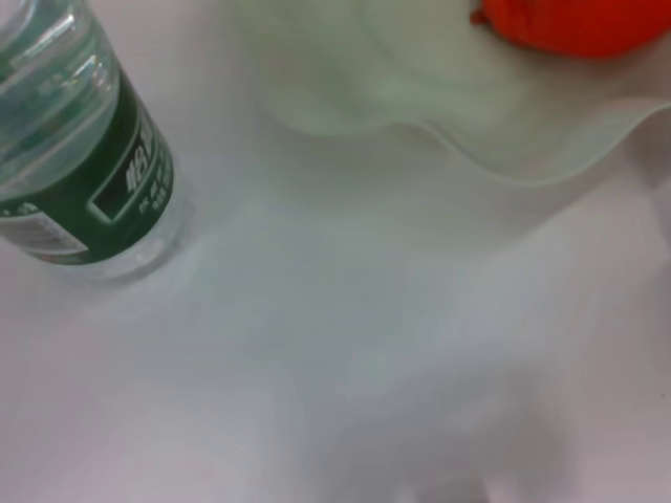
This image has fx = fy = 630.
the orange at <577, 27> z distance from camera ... 0.22m
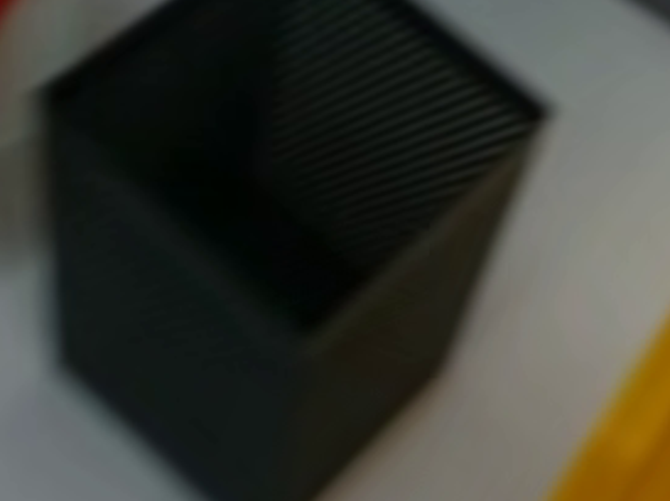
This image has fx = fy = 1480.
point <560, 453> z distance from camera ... 0.37m
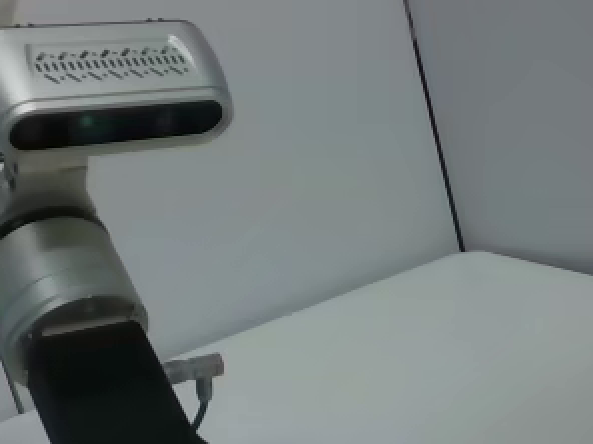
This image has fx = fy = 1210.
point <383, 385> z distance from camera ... 0.78m
